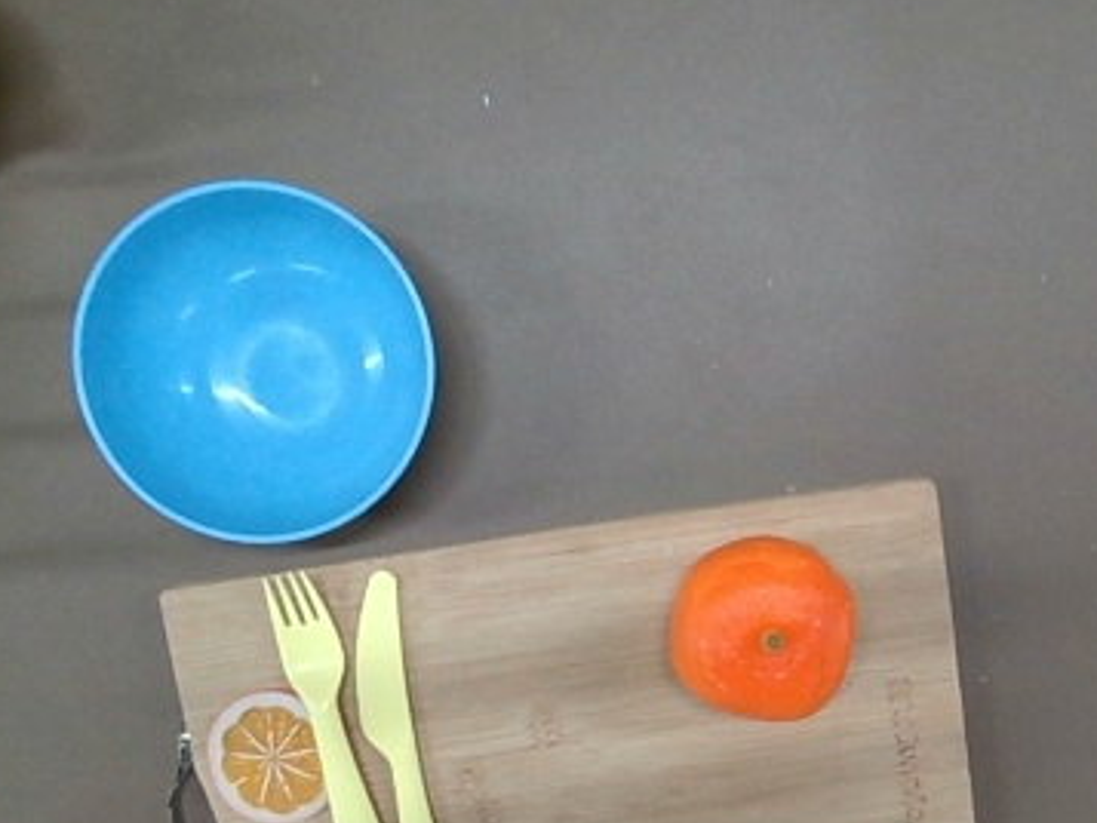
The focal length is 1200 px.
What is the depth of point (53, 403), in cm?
49.7
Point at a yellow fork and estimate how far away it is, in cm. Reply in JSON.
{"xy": [305, 634], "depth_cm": 49.5}
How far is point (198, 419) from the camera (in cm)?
47.7
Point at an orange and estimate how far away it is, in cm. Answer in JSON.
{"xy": [763, 618], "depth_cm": 44.7}
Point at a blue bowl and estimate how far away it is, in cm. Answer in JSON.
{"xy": [256, 363], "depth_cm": 48.3}
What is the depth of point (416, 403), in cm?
46.4
